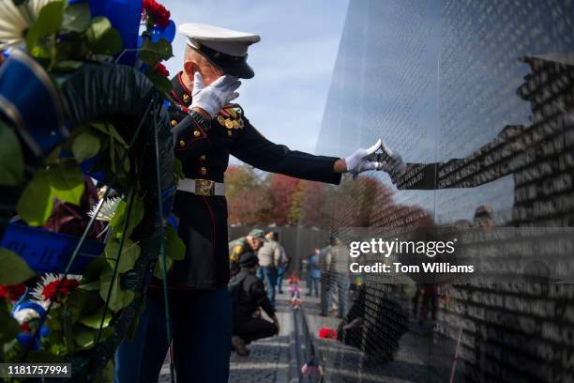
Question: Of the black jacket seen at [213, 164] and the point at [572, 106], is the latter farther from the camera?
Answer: no

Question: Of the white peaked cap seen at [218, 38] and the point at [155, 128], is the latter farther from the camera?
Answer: no

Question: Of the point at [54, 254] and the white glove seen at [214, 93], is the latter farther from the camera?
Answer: yes

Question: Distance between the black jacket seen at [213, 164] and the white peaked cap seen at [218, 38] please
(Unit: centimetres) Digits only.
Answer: 45.5

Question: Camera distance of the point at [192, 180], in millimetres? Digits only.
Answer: 3281

